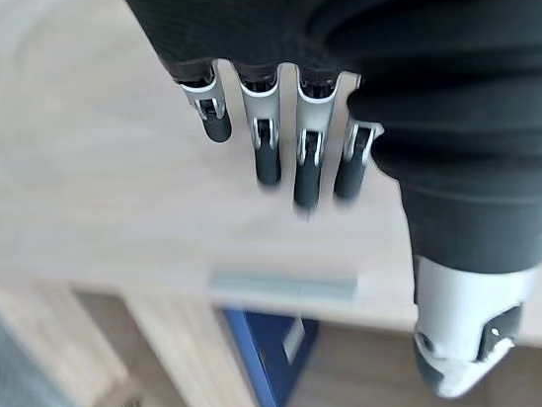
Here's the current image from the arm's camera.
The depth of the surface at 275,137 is 0.142 m.
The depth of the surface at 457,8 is 0.043 m.
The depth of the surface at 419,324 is 0.077 m.
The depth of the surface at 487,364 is 0.069 m.
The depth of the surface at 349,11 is 0.052 m.
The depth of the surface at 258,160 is 0.151 m.
